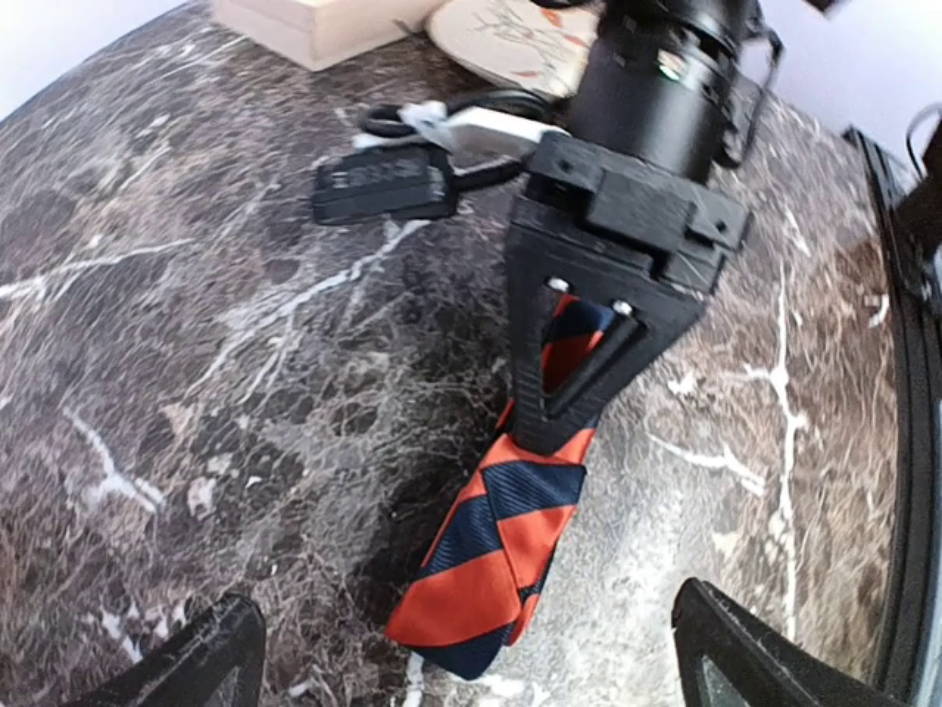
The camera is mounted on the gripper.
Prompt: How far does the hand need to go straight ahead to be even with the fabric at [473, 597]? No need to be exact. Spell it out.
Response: four centimetres

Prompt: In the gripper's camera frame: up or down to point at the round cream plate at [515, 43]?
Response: up

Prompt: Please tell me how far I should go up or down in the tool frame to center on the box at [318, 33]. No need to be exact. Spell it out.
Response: seventeen centimetres up

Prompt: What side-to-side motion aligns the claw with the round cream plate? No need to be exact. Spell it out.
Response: four centimetres to the right

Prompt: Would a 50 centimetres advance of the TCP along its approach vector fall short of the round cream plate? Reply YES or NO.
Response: NO

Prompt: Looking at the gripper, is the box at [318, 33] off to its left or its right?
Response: left

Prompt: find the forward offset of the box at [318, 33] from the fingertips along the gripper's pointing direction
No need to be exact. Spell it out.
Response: twenty-nine centimetres

